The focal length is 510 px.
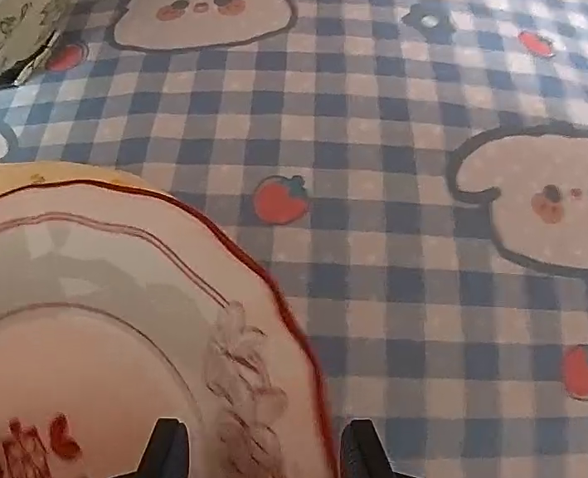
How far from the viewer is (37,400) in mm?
128

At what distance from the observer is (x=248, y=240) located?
0.200 m

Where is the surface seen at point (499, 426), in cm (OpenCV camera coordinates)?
(7.6, 6.6, 16.7)

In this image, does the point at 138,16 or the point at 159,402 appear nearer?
the point at 159,402

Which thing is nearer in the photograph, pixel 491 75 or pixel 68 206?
pixel 68 206

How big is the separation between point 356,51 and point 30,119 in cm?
16.9

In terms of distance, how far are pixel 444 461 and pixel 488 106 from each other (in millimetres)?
164

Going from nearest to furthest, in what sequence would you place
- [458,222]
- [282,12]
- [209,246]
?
[209,246], [458,222], [282,12]

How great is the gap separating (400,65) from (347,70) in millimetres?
27

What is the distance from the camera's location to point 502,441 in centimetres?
16.5

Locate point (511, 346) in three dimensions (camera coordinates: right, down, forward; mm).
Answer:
(84, 39, 180)

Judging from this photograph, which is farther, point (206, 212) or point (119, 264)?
point (206, 212)

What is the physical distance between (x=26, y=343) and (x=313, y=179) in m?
0.129

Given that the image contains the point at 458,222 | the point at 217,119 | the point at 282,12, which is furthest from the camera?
the point at 282,12

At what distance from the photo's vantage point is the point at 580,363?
0.177 m

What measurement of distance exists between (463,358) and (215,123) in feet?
0.477

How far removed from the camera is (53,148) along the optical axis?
0.224 m

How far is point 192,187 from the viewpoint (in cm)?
21.1

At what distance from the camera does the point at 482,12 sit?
266mm

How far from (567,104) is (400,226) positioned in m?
0.126

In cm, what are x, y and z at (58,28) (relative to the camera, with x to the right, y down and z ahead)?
(-13.7, -13.0, 26.5)

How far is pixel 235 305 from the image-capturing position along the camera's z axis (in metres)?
0.114

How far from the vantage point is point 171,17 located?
10.36 inches
